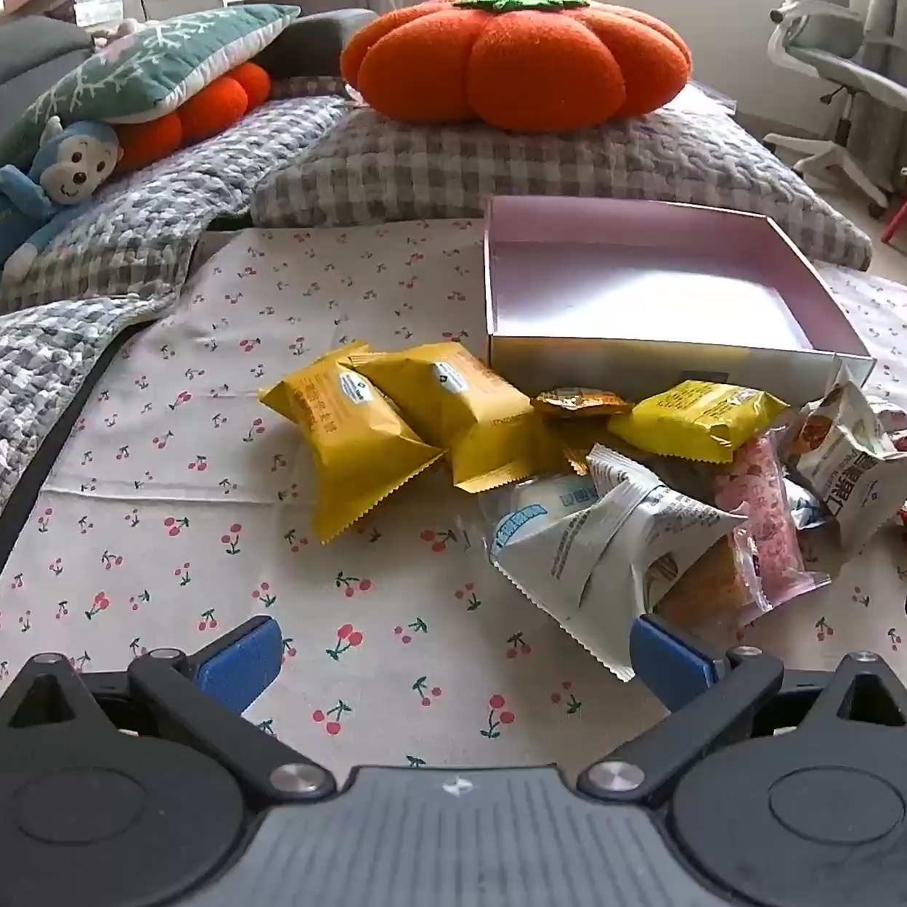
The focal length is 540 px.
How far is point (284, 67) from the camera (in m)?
0.65
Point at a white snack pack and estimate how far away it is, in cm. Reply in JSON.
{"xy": [598, 565], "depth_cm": 21.4}
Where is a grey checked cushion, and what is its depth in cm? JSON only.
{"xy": [377, 168], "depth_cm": 43.1}
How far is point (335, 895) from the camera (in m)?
0.04
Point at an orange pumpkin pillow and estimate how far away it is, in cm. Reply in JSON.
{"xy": [538, 67], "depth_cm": 34.5}
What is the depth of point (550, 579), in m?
0.22
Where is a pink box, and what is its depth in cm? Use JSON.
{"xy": [627, 296], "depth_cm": 38.5}
